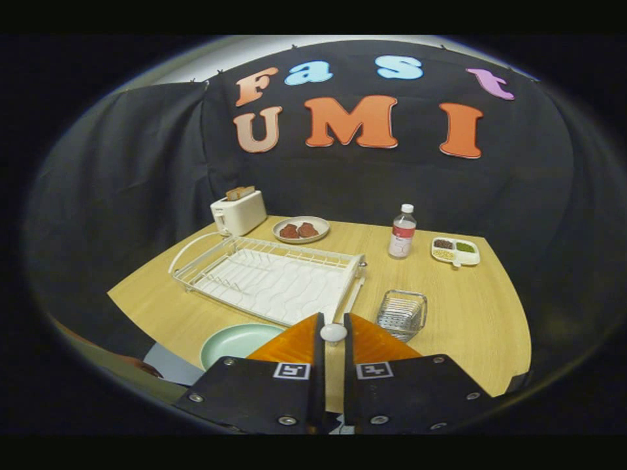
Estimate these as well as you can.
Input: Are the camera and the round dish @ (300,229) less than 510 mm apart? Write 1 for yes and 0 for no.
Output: 0
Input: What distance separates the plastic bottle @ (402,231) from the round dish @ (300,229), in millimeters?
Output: Around 374 mm, point to point.
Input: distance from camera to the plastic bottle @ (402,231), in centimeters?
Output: The depth is 53.2 cm.
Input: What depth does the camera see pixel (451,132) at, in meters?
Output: 0.563 m, roughly.
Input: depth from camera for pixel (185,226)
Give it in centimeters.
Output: It's 109.7 cm away.
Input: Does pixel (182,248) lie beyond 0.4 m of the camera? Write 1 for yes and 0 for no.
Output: 1
